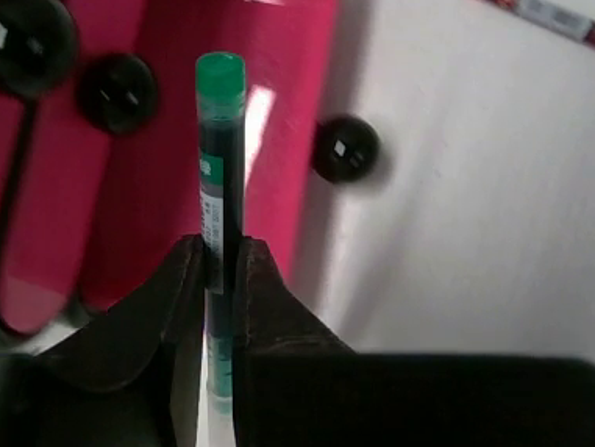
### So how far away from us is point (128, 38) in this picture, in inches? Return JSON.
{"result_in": 9}

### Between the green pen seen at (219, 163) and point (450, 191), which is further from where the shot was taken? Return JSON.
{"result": "point (450, 191)"}

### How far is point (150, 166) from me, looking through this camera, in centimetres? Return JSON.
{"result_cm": 29}

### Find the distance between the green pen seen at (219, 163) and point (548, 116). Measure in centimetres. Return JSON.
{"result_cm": 20}

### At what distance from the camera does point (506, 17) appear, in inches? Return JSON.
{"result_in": 11}

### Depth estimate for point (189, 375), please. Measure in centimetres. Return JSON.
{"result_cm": 10}

